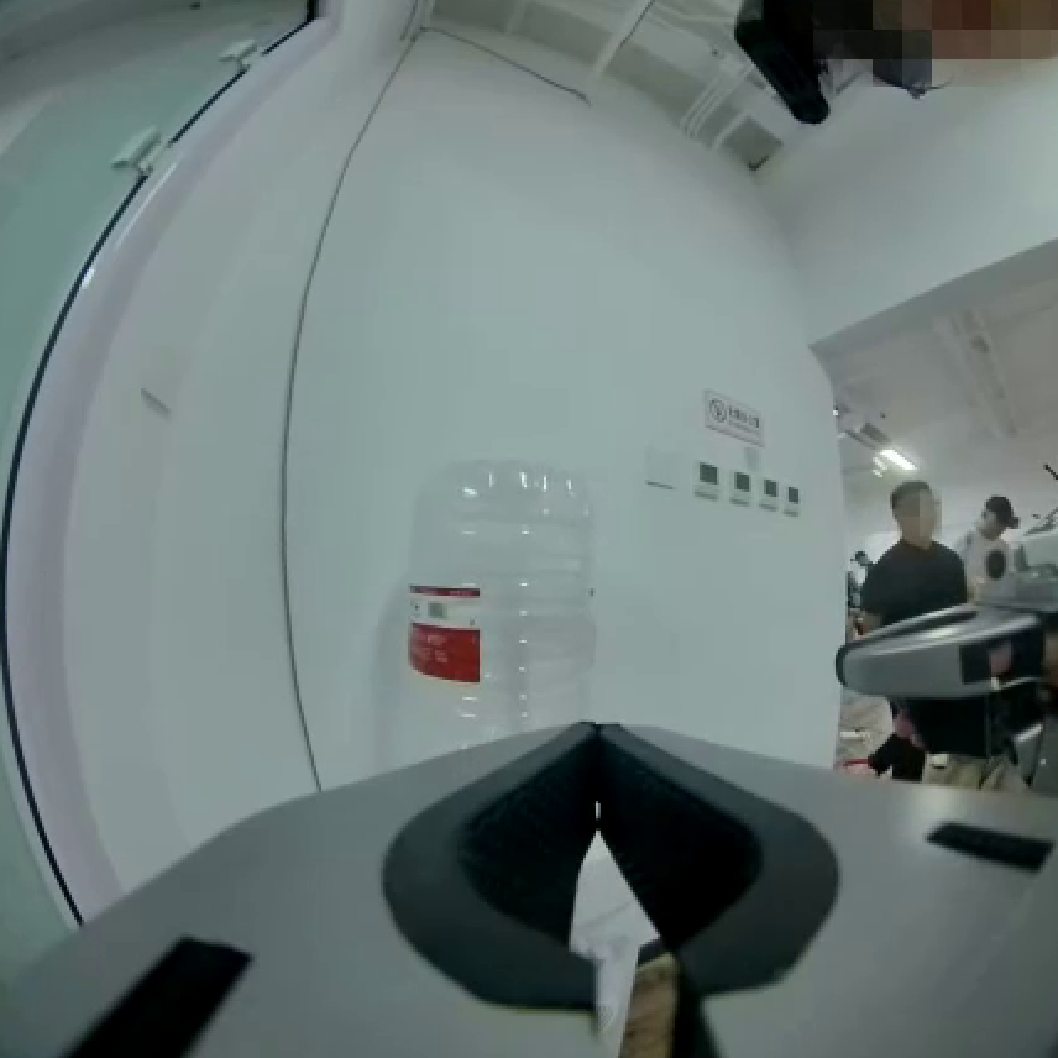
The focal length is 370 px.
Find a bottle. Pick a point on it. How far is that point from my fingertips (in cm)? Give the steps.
Where the fingertips would meet: pixel (604, 716), depth ≈ 11.0 cm
Bottle: pixel (498, 594), depth ≈ 39.0 cm
Ahead = object depth - fingertip depth = 39.0 - 11.0 = 28.0 cm
Right of the fingertips ≈ -9.5 cm
Down from the fingertips ≈ -0.1 cm
Straight-line distance = sqrt(ahead^2 + right^2 + down^2) = sqrt(28.0^2 + (-9.5)^2 + (-0.1)^2) = 29.6 cm
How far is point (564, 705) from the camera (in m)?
0.432
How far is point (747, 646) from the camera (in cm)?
98.0
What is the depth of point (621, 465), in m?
0.824
